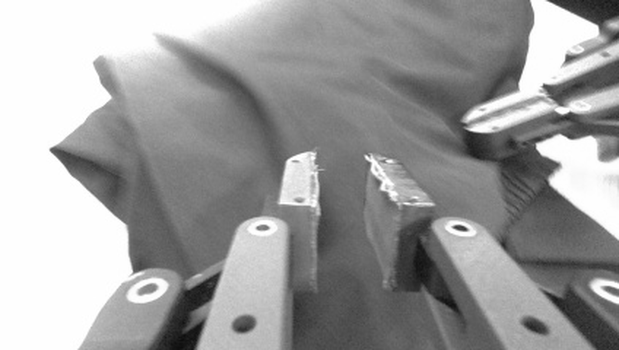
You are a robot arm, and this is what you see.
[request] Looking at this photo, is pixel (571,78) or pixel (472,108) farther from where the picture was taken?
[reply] Pixel (472,108)
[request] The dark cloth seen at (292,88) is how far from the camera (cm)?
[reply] About 19.0 cm
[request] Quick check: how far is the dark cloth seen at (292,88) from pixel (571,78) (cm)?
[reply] About 14.9 cm
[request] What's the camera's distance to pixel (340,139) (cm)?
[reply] About 17.9 cm
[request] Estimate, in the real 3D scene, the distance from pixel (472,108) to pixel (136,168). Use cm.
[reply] About 19.5 cm
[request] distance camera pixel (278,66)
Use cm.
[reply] About 19.8 cm
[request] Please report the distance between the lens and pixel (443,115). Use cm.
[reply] About 19.2 cm
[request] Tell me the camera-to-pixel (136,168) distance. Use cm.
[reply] About 16.3 cm
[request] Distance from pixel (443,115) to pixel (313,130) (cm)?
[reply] About 8.1 cm
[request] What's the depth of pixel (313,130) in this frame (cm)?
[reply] About 18.0 cm
